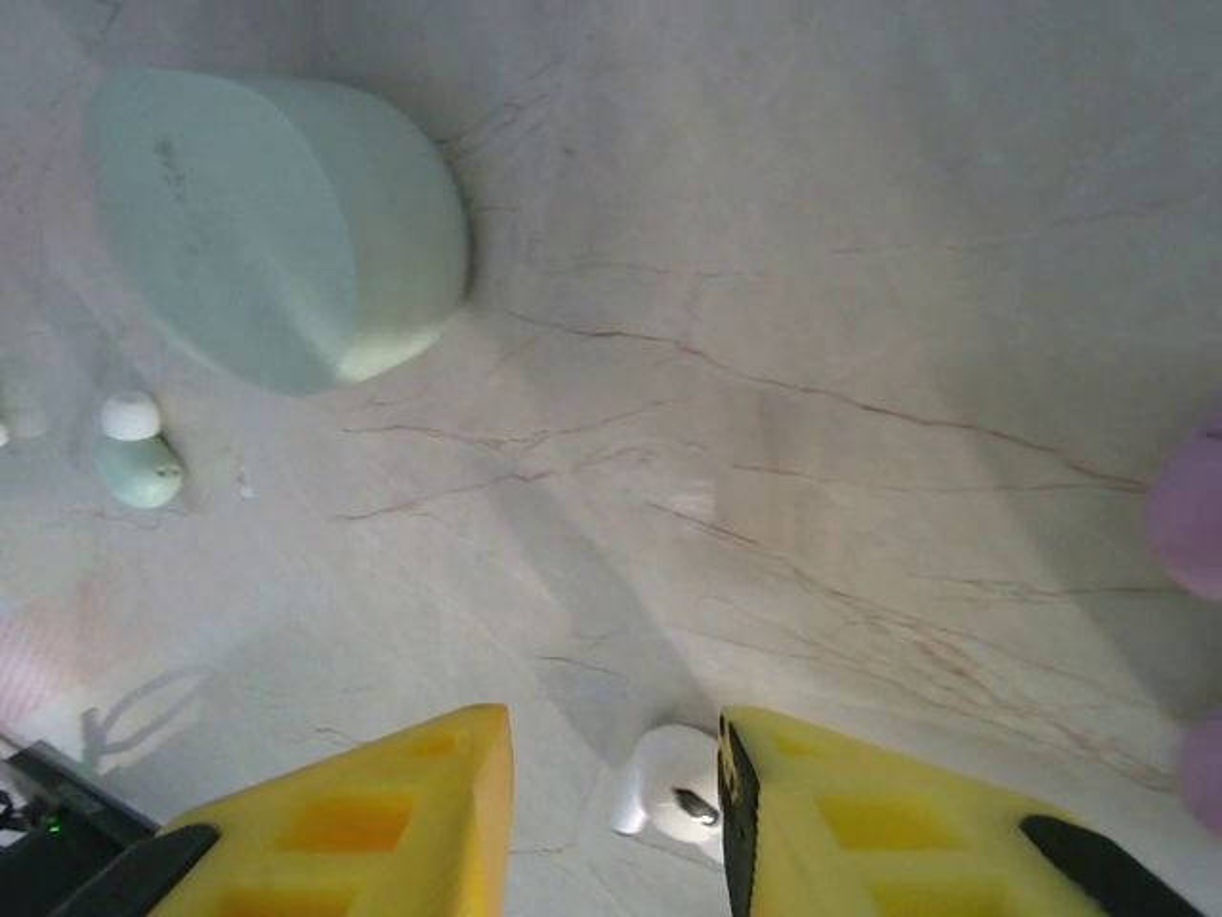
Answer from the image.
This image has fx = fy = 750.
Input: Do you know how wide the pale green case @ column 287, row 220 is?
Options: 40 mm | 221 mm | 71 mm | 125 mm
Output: 40 mm
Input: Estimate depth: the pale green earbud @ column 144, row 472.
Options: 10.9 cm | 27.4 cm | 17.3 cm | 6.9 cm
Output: 17.3 cm
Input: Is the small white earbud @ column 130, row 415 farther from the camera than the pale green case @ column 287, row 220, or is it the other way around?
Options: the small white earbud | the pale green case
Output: the small white earbud
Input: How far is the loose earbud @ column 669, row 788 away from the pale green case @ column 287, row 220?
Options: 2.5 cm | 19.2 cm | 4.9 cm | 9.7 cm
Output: 9.7 cm
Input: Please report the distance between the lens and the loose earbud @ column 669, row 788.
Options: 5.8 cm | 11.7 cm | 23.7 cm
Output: 11.7 cm
